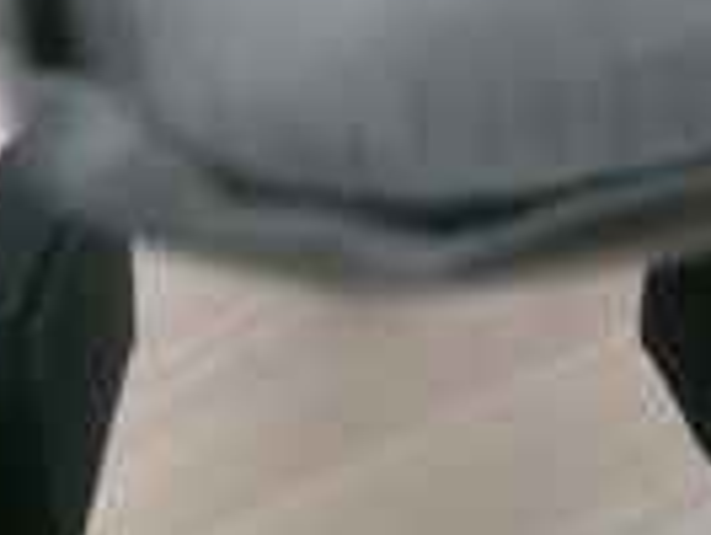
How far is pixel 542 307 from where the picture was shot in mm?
242

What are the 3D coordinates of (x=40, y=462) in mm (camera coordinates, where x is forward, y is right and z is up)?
(77, -21, -13)

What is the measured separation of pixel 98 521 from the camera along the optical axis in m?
0.238

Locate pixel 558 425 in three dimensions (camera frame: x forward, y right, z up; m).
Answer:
(0.242, 0.040, -0.031)

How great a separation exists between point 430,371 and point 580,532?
1.70 inches

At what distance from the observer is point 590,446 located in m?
0.243

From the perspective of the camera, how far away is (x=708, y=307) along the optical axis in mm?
96

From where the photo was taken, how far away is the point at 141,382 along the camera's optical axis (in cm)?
23.8

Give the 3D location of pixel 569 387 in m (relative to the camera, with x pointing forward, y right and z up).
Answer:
(0.242, 0.043, -0.024)

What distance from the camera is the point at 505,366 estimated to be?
0.793 feet

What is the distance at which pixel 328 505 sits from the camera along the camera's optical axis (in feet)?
0.787

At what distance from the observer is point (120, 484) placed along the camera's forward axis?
238 mm

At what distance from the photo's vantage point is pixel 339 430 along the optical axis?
0.787 ft
